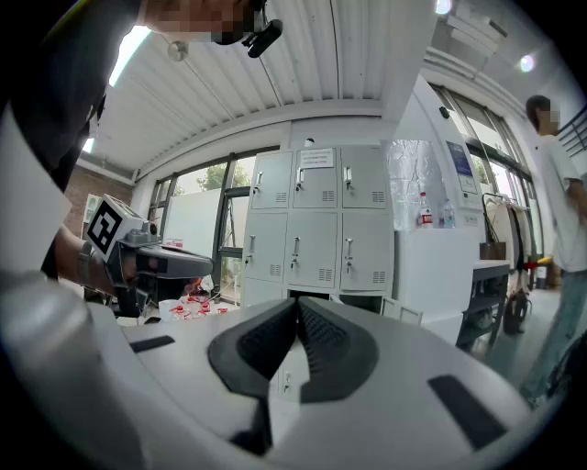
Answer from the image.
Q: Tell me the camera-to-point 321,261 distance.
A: 0.74 m
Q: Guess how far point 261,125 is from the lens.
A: 1.60 m
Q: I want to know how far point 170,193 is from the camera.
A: 2.46 m
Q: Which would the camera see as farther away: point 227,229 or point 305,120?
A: Point 227,229
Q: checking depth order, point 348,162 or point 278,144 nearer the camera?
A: Point 348,162
